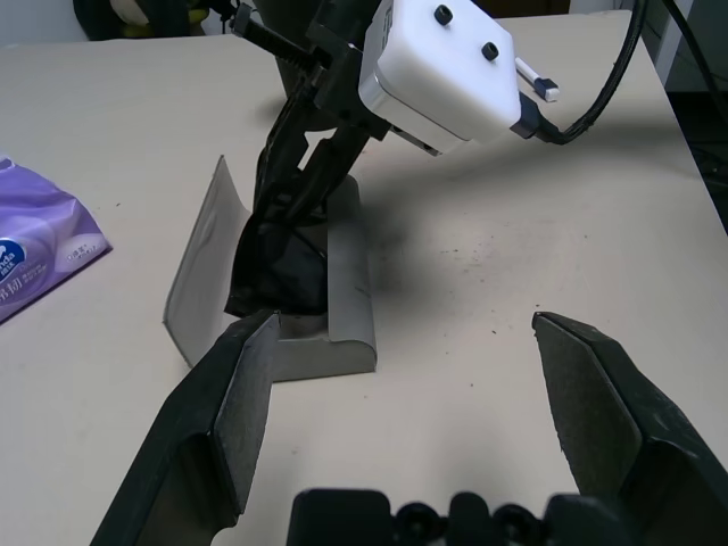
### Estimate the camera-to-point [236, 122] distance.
471 millimetres

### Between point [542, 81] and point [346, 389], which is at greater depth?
point [542, 81]

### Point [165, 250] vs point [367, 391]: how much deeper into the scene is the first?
107 millimetres

